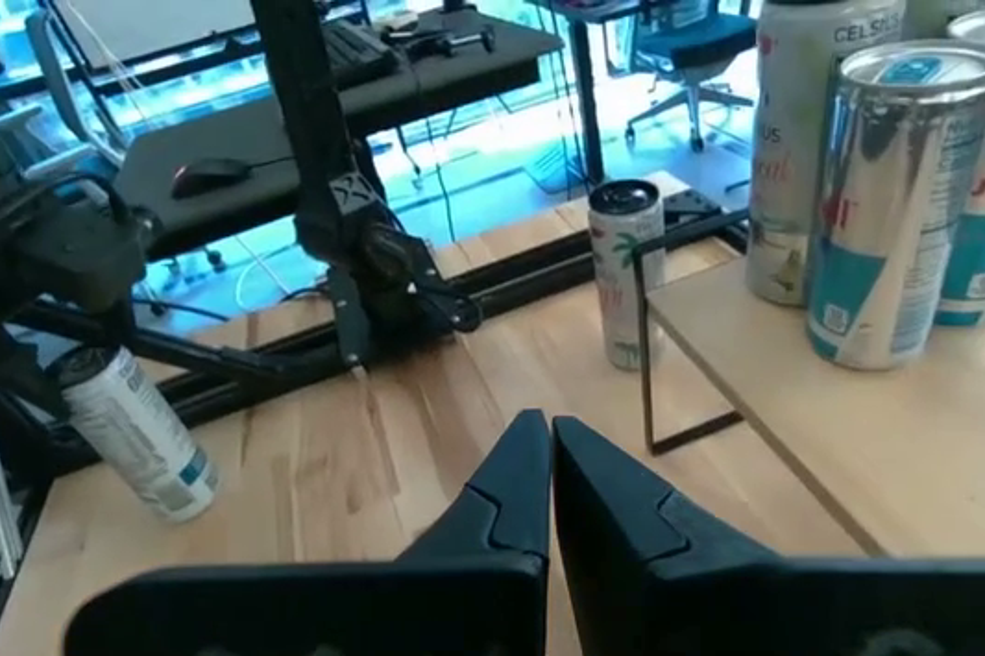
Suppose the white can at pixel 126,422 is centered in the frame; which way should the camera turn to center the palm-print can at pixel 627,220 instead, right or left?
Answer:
right
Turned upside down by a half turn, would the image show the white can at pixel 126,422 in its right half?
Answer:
yes
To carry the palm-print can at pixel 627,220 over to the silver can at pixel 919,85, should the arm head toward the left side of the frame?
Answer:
no
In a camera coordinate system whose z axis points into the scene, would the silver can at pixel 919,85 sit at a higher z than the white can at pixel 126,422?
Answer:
no
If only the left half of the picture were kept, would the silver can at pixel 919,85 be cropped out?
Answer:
yes
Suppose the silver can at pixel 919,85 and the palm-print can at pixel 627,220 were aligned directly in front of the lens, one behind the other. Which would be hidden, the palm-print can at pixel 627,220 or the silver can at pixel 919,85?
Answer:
the palm-print can
